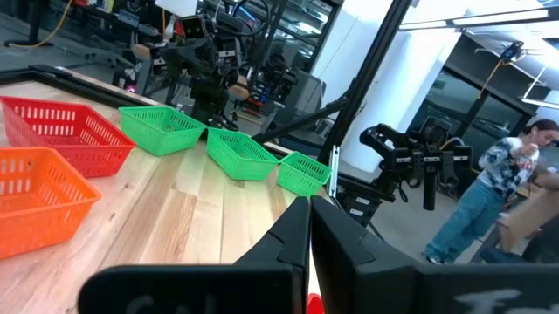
**left or right for the orange basket @ 49,196**
Left, no doubt.

**Along the approach direction, how far is the orange basket @ 49,196 past the fingertips? No need to be exact.**
About 183 millimeters.

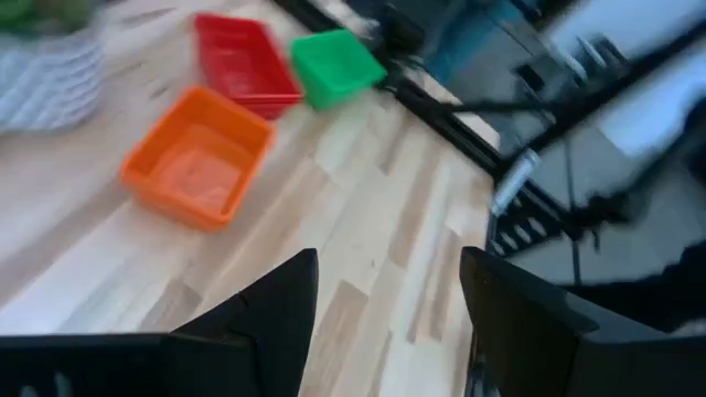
**left or right for the orange basket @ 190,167**
Left, no doubt.

**Along the approach direction, how far is the orange basket past the fingertips? No need to be exact.**
About 341 millimeters.

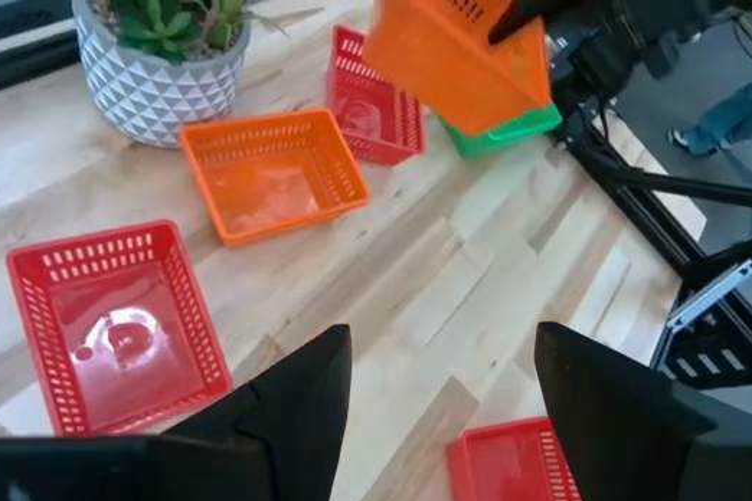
**left or right for the orange basket @ 278,180**
Left, no doubt.

**Along the approach direction, how far is the red basket @ 115,321 past the fingertips? No need to be exact.**
About 253 millimeters.

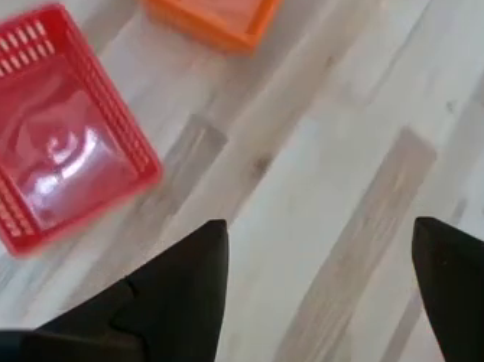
**left or right for the red basket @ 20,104**
Left, no doubt.

**Along the approach direction, how far is the red basket past the fingertips? No need to be exact.**
About 268 millimeters.

